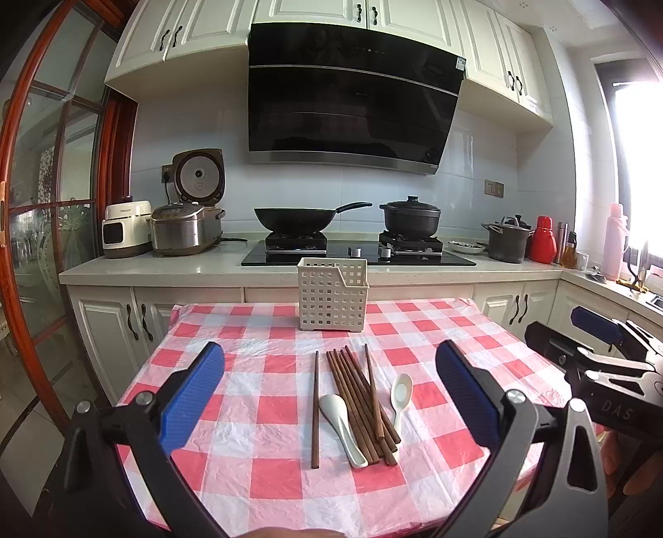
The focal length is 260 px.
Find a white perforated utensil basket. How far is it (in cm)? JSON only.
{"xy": [332, 294], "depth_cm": 52.9}
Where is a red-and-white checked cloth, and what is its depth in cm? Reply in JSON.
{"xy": [257, 414], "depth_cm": 30.8}
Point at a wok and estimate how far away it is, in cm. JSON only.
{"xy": [298, 217], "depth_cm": 82.4}
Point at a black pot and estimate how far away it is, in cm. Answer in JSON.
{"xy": [410, 215], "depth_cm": 90.0}
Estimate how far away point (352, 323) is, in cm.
55.0
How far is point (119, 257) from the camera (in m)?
0.779
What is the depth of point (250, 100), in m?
0.829
